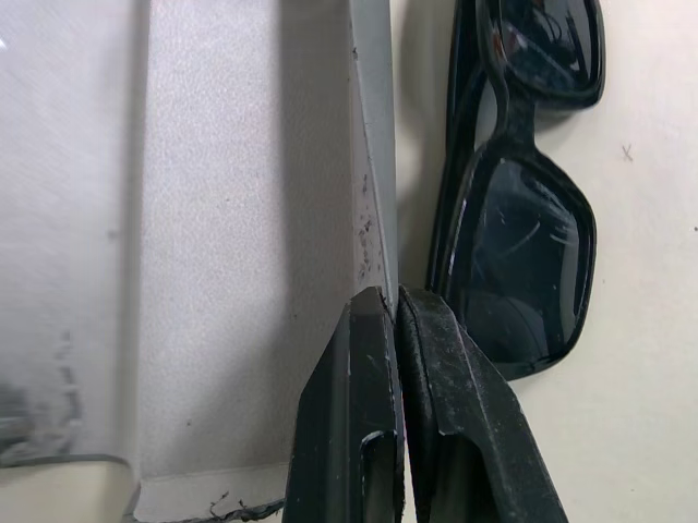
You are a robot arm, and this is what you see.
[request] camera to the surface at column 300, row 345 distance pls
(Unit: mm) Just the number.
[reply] 114
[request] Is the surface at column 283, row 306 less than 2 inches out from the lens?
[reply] Nope
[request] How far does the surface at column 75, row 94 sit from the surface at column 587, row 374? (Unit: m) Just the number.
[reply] 0.168
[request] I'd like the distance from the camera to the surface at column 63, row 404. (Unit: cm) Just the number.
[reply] 11.1
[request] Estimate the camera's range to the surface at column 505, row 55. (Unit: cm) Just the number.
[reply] 11.7
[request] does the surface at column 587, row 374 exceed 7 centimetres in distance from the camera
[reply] Yep
